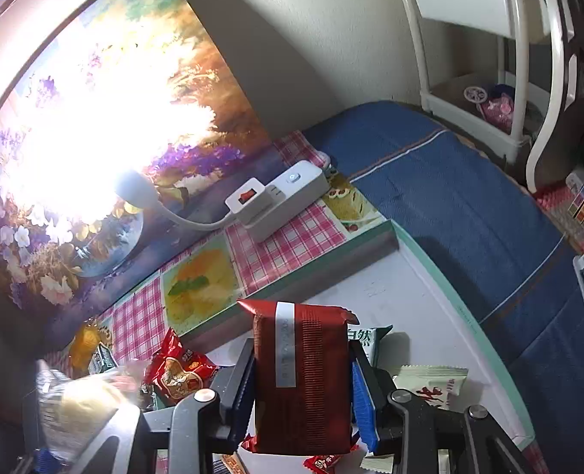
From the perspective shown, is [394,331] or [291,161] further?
[291,161]

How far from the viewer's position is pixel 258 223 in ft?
0.990

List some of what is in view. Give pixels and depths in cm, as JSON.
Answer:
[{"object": "dark red foil pack", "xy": [302, 377], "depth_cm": 9.1}, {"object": "red bag", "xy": [177, 371], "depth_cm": 20.8}, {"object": "cream sachet", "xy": [431, 384], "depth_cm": 14.7}, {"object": "small red candy", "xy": [323, 463], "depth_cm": 14.0}]

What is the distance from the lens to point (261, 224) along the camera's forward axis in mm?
305

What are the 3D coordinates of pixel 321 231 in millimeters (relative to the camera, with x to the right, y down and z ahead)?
(33, -6, 295)

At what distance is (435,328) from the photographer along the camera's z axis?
7.39 inches

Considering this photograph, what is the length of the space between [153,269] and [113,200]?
0.125m

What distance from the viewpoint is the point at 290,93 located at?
40.0 cm

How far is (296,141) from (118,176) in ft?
0.897

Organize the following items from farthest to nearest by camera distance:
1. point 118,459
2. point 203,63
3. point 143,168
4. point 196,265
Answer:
point 196,265
point 143,168
point 203,63
point 118,459

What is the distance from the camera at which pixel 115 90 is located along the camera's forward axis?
0.234 meters

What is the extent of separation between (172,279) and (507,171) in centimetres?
53.8

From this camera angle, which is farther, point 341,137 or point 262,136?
point 341,137

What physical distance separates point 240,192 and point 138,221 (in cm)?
15.7

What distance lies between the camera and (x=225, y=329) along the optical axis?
0.250 metres

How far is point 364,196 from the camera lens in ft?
0.992

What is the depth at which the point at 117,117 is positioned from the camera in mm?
253

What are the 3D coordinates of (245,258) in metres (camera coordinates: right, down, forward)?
(-0.056, 0.025, 0.313)
